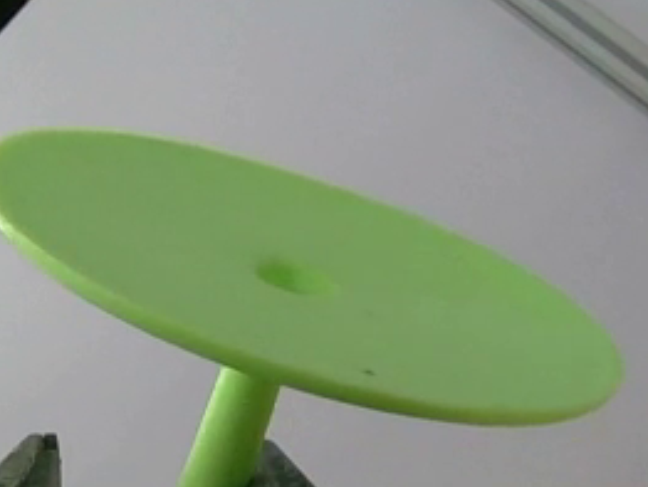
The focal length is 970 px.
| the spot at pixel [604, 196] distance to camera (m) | 0.844 |
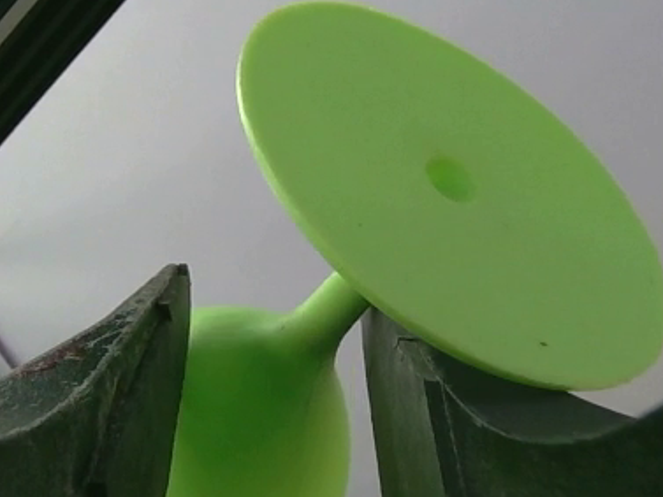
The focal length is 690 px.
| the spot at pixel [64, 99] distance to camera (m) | 0.873 |
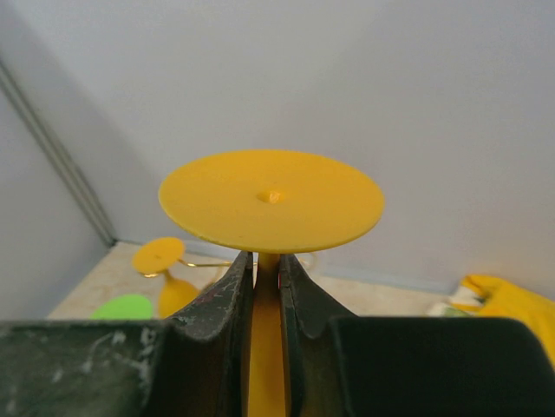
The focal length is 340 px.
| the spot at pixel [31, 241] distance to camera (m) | 0.790 |
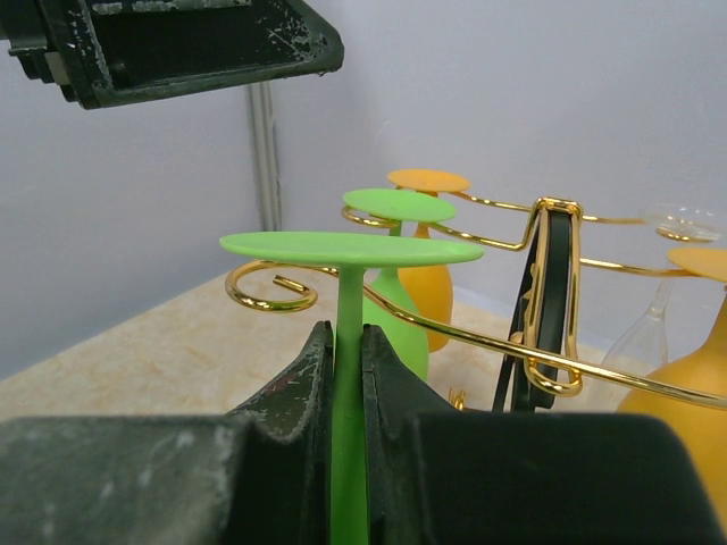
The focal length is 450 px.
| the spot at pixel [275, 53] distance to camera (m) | 0.150 |
